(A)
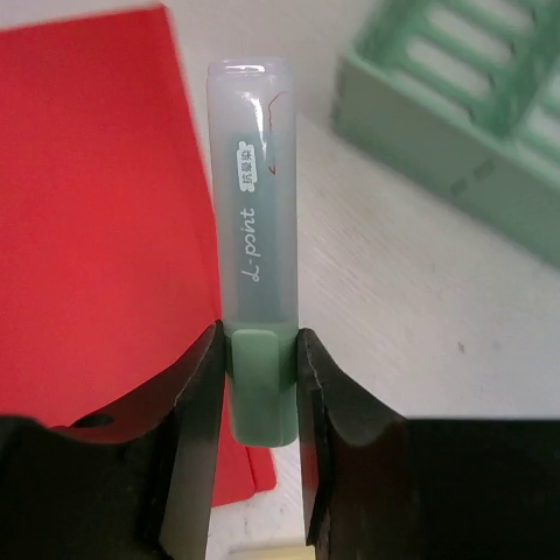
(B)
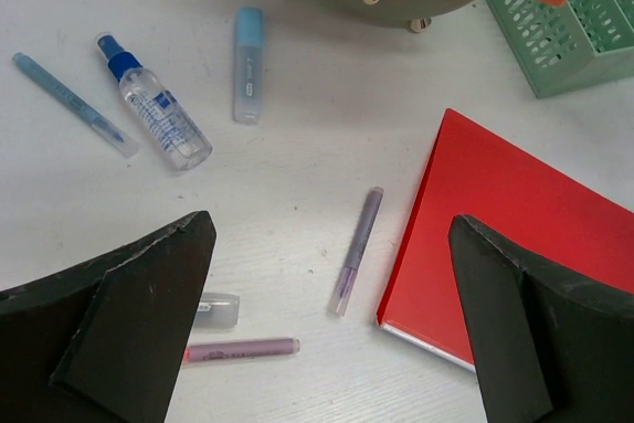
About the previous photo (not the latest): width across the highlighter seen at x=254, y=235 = 2.2 centimetres
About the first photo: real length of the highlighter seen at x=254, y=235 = 11.0 centimetres
